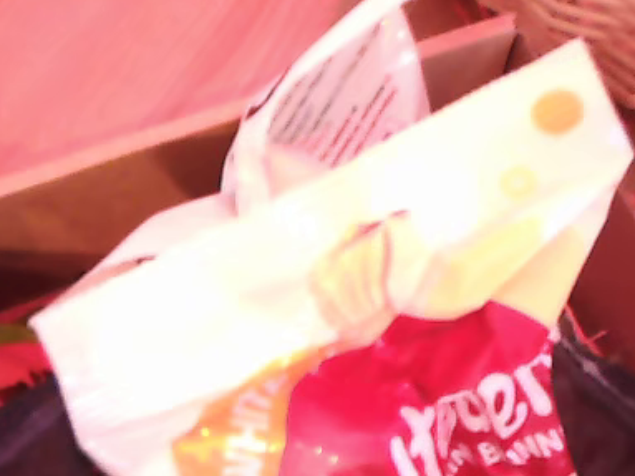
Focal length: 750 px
camera depth of the point at <566, 272>: 5.7 inches
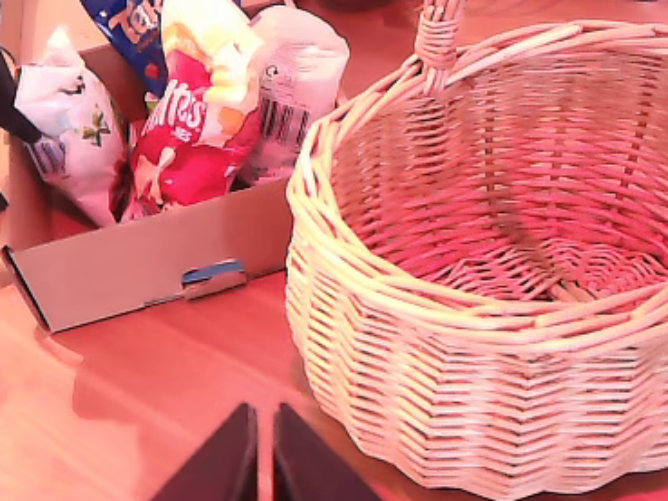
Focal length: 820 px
camera depth of the basket at pixel <529, 364>: 10.9 inches
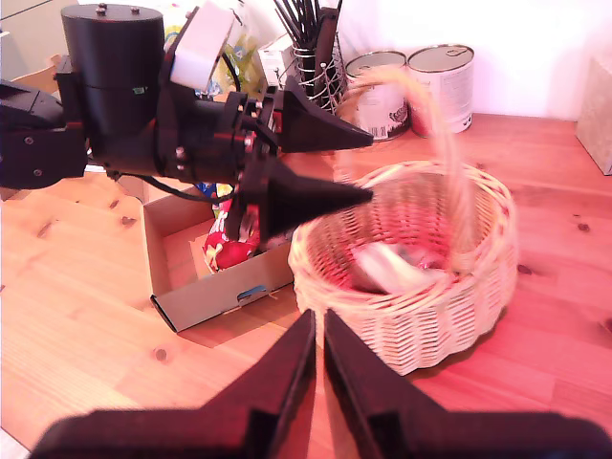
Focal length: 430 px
camera depth of the point at <595, 376>: 15.0 inches
